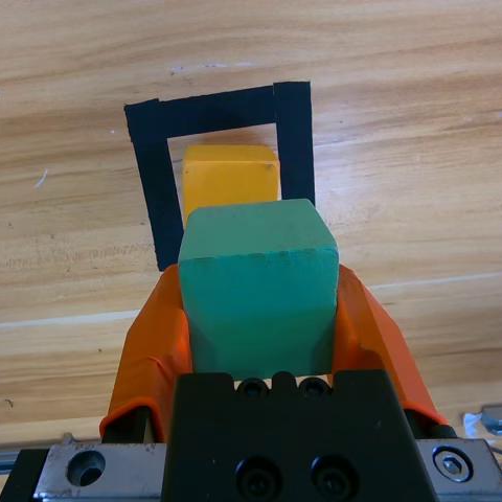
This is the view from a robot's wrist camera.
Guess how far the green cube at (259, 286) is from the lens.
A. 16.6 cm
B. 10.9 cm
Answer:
B
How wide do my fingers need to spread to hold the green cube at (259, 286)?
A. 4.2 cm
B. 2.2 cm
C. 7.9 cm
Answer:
A
